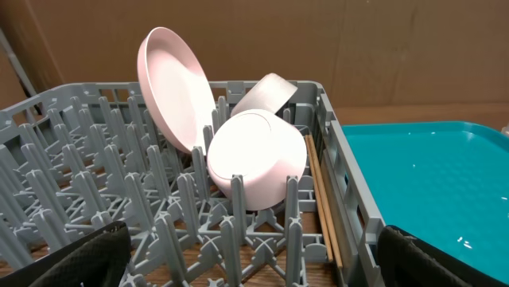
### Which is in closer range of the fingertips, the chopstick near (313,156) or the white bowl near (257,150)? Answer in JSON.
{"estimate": "white bowl"}

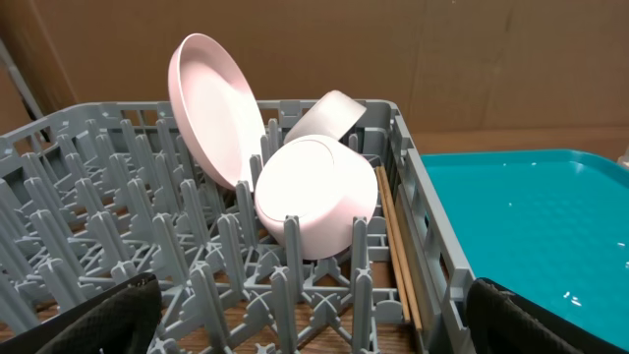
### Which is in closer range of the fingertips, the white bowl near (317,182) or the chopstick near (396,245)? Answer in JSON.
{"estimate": "white bowl"}

